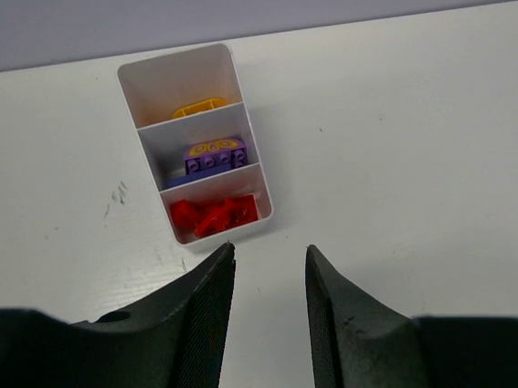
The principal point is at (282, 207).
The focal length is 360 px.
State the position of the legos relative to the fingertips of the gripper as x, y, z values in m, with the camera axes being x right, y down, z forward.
(-0.059, -0.011, 0.191)
